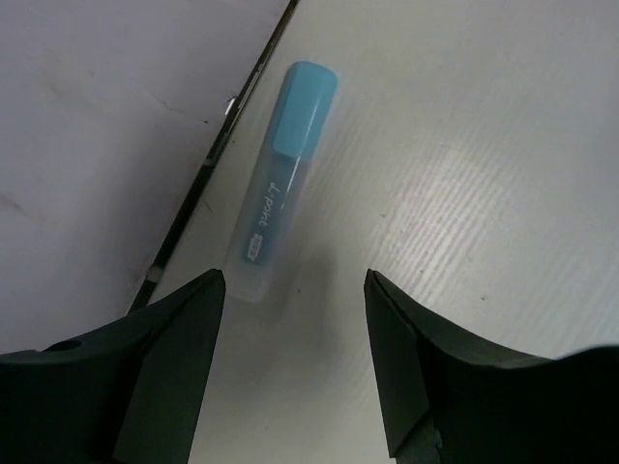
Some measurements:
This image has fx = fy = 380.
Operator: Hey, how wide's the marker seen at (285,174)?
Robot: 25 mm
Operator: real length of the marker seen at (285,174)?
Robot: 120 mm
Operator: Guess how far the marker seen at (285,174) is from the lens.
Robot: 180 mm
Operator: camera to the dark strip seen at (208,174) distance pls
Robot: 190 mm
